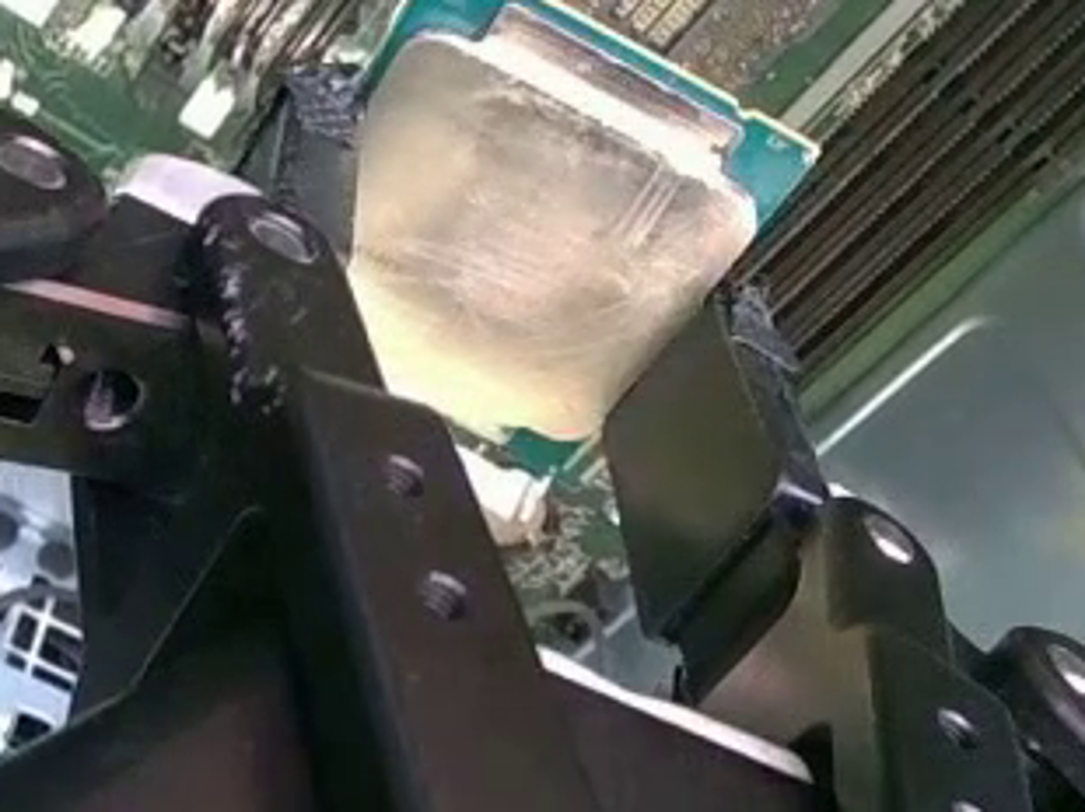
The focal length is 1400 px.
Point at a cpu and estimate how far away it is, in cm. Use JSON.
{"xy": [547, 222], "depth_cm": 14.4}
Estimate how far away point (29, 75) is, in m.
0.262
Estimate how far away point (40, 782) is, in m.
0.065
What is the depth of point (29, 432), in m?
0.103
